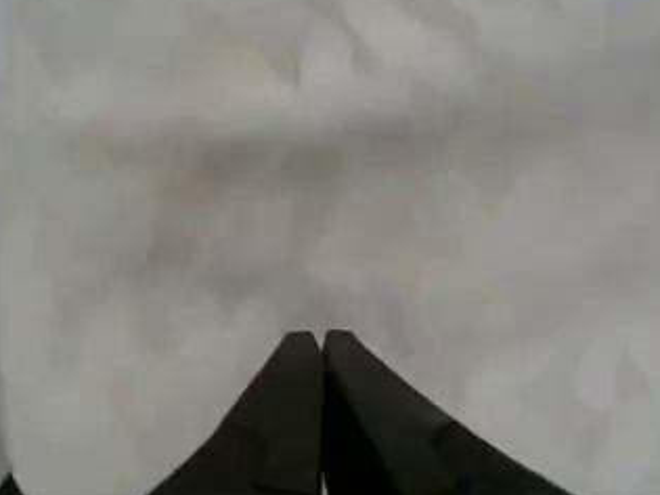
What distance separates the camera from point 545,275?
0.890 ft

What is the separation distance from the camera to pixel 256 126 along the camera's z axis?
239 mm

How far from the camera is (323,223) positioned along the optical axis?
252 mm

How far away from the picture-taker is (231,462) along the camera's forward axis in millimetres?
63

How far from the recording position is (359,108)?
0.247 meters

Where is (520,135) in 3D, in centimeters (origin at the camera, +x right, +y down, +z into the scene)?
(7.1, -4.3, 26.6)

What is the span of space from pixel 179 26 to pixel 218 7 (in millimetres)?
16

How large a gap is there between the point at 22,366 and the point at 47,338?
0.044 feet

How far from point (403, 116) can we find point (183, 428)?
0.139 m

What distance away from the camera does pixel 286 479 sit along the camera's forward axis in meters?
0.061

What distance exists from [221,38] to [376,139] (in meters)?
0.067

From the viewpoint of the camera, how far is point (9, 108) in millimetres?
231

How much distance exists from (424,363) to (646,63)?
5.61 inches

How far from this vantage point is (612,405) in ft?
0.910

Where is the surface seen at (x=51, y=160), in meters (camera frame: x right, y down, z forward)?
(-0.101, -0.031, 0.234)

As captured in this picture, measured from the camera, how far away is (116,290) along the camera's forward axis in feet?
0.779

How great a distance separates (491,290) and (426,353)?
0.035 m

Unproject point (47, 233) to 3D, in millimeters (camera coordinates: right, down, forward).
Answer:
(-102, -5, 234)
